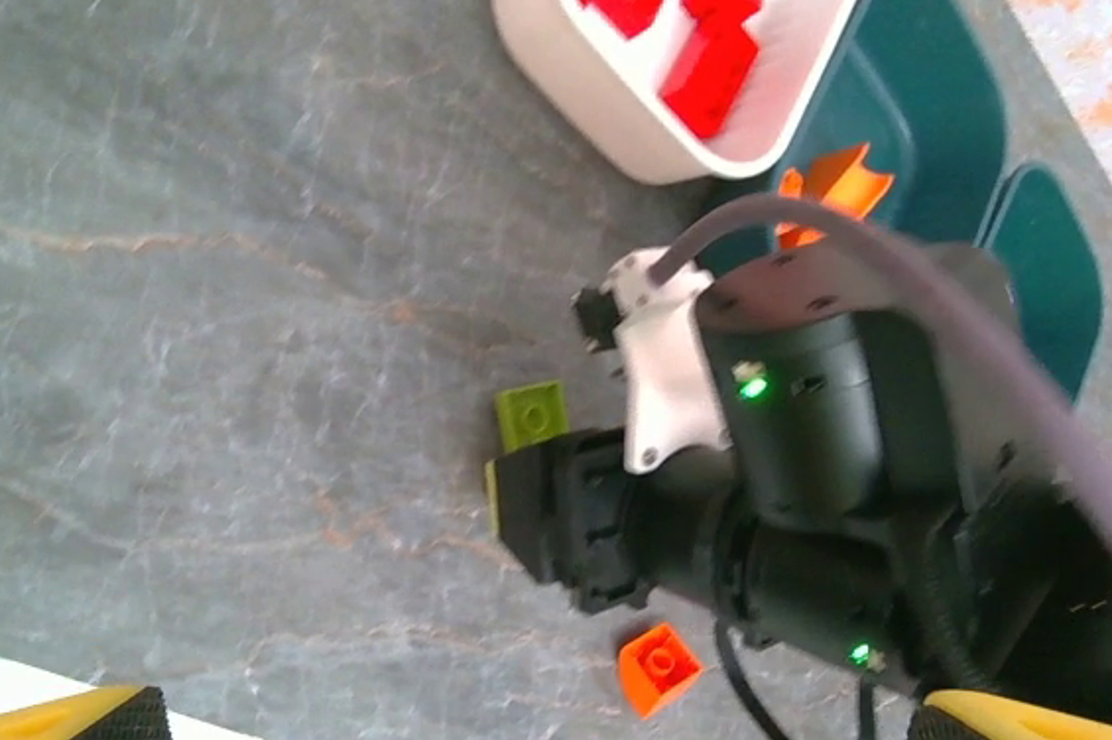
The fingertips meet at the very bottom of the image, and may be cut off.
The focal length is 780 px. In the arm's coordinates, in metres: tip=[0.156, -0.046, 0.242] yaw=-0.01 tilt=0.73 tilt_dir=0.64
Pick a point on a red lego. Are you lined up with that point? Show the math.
Red lego: at (701, 87)
Spot straight below the gripper: (180, 517)
Error right in the image ≈ 0.254 m
Error up in the image ≈ 0.205 m
Image right, in the arm's axes = (cos(yaw), sin(yaw)) = (cos(-0.01), sin(-0.01)) = (1.000, -0.010)
Image up, in the arm's axes = (-sin(yaw), cos(yaw)) = (0.010, 1.000)
Move = error right × image right + error up × image up = 0.254 × (1.000, -0.010) + 0.205 × (0.010, 1.000) = (0.256, 0.202) m
New position = tip + move = (0.156, -0.046) + (0.256, 0.202) = (0.412, 0.156) m
Distance to move = √(0.256² + 0.202²) = 0.326 m
Lined up (within 0.02 m)? 0.326 ≥ 0.02, so no
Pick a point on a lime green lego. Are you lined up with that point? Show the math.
Lime green lego: at (530, 412)
Spot straight below the gripper: (180, 517)
Error right in the image ≈ 0.151 m
Error up in the image ≈ 0.037 m
Image right, in the arm's axes = (cos(yaw), sin(yaw)) = (cos(-0.01), sin(-0.01)) = (1.000, -0.010)
Image up, in the arm's axes = (-sin(yaw), cos(yaw)) = (0.010, 1.000)
Move = error right × image right + error up × image up = 0.151 × (1.000, -0.010) + 0.037 × (0.010, 1.000) = (0.151, 0.035) m
New position = tip + move = (0.156, -0.046) + (0.151, 0.035) = (0.307, -0.011) m
Distance to move = √(0.151² + 0.035²) = 0.155 m
Lined up (within 0.02 m)? 0.155 ≥ 0.02, so no
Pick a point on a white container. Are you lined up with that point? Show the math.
White container: at (601, 77)
Spot straight below the gripper: (180, 517)
Error right in the image ≈ 0.164 m
Error up in the image ≈ 0.180 m
Image right, in the arm's axes = (cos(yaw), sin(yaw)) = (cos(-0.01), sin(-0.01)) = (1.000, -0.010)
Image up, in the arm's axes = (-sin(yaw), cos(yaw)) = (0.010, 1.000)
Move = error right × image right + error up × image up = 0.164 × (1.000, -0.010) + 0.180 × (0.010, 1.000) = (0.166, 0.178) m
New position = tip + move = (0.156, -0.046) + (0.166, 0.178) = (0.322, 0.132) m
Distance to move = √(0.166² + 0.178²) = 0.243 m
Lined up (within 0.02 m)? 0.243 ≥ 0.02, so no
